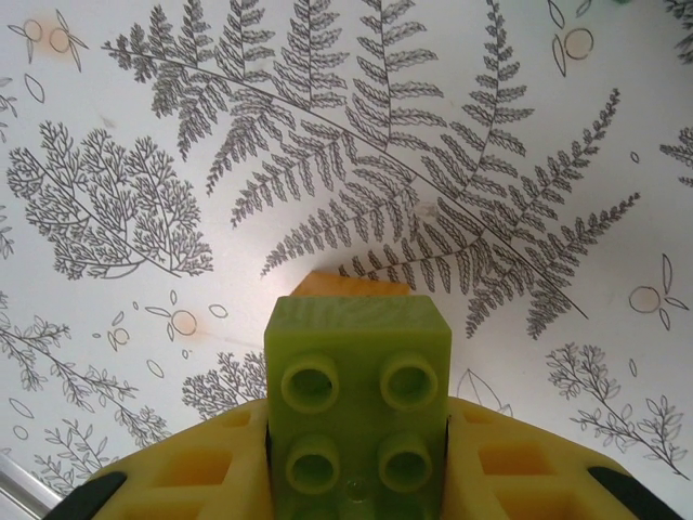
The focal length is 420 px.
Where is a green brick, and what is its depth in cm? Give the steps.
Position in the image: (360, 363)
Edges: (269, 407), (446, 407)
Size in pixels = 446 − 269 = 177 px
Real size ≈ 3.1 cm
Distance from the camera = focal length × real size ÷ size in pixels = 420 × 3.1 ÷ 177 = 7.4 cm
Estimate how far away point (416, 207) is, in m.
0.12
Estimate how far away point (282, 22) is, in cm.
11.8
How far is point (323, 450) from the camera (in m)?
0.07
